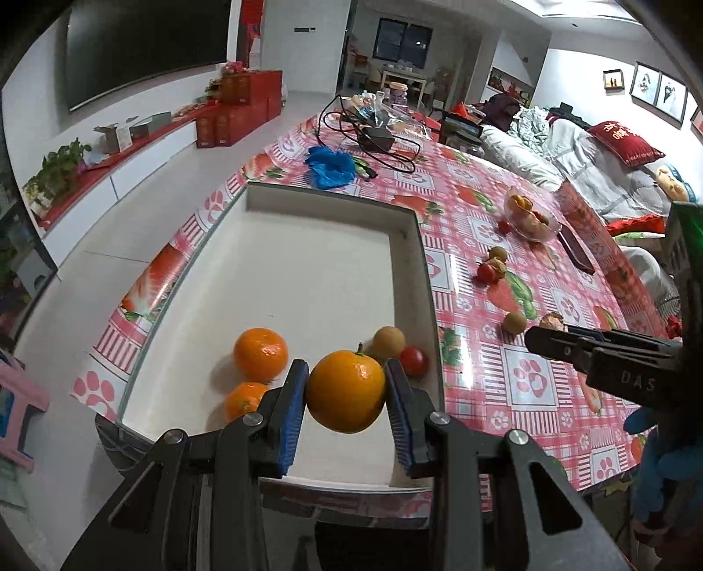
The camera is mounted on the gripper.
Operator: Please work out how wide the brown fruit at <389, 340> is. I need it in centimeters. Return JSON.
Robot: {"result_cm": 2.5}
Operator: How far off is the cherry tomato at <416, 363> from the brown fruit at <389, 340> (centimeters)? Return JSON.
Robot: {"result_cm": 2.7}
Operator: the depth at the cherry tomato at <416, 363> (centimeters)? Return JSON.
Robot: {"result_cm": 19.2}
